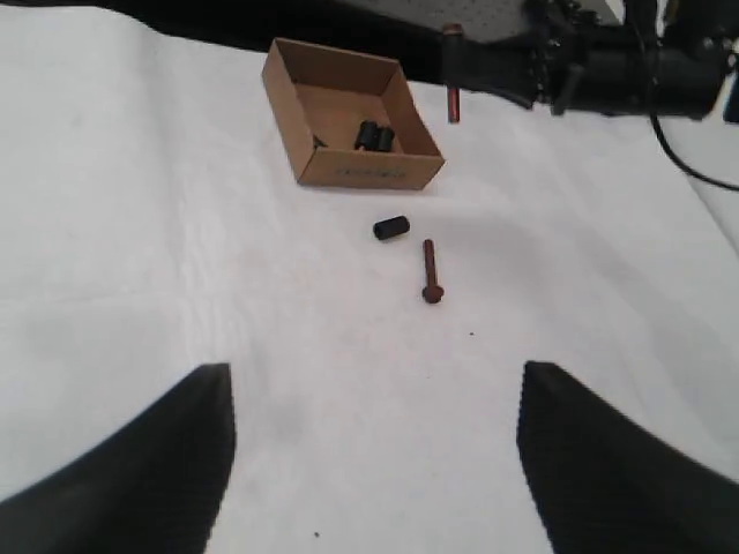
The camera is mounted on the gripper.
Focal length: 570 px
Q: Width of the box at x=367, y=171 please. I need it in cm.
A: 16.4cm
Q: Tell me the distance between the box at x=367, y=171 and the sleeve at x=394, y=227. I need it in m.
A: 0.063m
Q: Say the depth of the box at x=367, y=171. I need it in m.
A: 0.567m
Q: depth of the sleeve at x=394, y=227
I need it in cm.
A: 56.1cm
